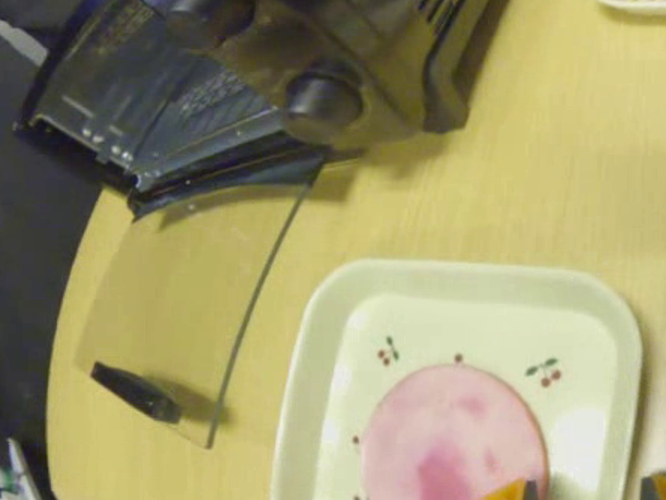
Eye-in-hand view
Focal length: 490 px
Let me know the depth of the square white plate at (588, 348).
14.7 cm
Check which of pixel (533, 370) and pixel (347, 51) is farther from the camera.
pixel (347, 51)
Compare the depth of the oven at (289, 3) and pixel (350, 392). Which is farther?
pixel (350, 392)
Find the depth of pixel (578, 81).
20.6 cm
